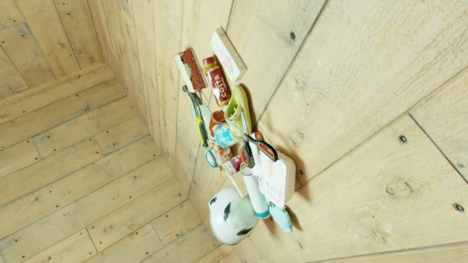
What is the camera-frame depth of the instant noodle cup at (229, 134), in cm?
124.4
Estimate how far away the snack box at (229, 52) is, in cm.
105.3
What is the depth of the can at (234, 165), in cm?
123.2
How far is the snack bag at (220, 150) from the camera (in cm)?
138.6
